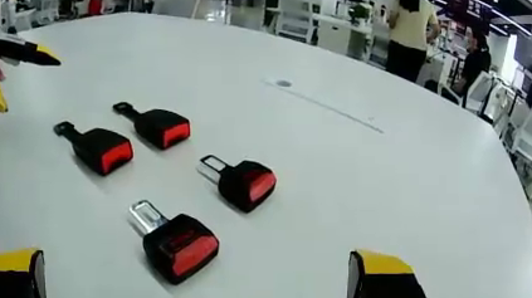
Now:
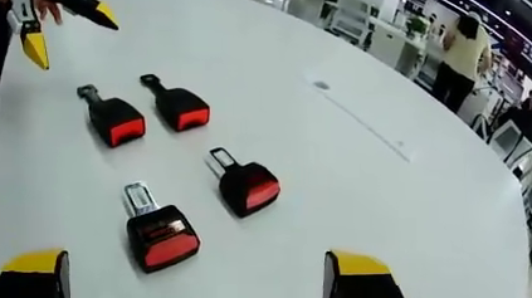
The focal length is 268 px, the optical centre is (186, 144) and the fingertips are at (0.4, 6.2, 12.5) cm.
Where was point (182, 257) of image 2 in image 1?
[207, 259]
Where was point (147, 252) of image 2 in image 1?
[173, 262]
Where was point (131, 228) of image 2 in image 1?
[149, 243]
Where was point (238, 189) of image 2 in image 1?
[238, 187]
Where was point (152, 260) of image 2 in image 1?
[180, 269]
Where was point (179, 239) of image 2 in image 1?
[200, 242]
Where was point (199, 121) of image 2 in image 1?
[182, 135]
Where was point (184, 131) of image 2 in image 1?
[169, 147]
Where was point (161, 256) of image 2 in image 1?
[186, 263]
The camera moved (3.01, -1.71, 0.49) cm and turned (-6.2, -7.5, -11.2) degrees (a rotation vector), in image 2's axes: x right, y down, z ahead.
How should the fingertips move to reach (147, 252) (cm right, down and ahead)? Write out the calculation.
Match in image 1: (173, 262)
Lens distortion: small
Corrected for the turn = (173, 262) rotated by (6.2, 7.5, 11.2) degrees = (189, 228)
Parallax in x = 189 - 147 = 42 px
Pixels from centre = 189 - 186 = 3 px
Depth = (focal length · move right - pixels from centre · move ahead) / parallax = (268 · 3.01 - 3 · 0.49) / 42 = (806.68 - 1.47) / 42 = 805.21 / 42 = 19.2 cm
Right of the camera ≈ -2.9 cm
Down from the camera ≈ 8.3 cm
From the fingertips = (right, down, depth) - fingertips = (-2.9, 8.3, 19.2) - (0.4, 6.2, 12.5) = (-3.3, 2.1, 6.7) cm
Would closing now pinch that exact spot? no
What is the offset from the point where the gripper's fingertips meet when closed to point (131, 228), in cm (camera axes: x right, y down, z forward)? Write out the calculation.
Match in image 1: (149, 243)
Lens distortion: small
Corrected for the turn = (149, 243) rotated by (6.2, 7.5, 11.2) degrees = (170, 205)
Parallax in x = 170 - 131 = 39 px
Pixels from centre = 170 - 186 = -16 px
Depth = (focal length · move right - pixels from centre · move ahead) / parallax = (268 · 3.01 - (-16) · 0.49) / 39 = (806.68 - (-7.84)) / 39 = 814.52 / 39 = 20.9 cm
Right of the camera ≈ -4.5 cm
Down from the camera ≈ 6.9 cm
From the fingertips = (right, down, depth) - fingertips = (-4.5, 6.9, 20.9) - (0.4, 6.2, 12.5) = (-4.9, 0.7, 8.4) cm
Would closing now pinch that exact spot? no
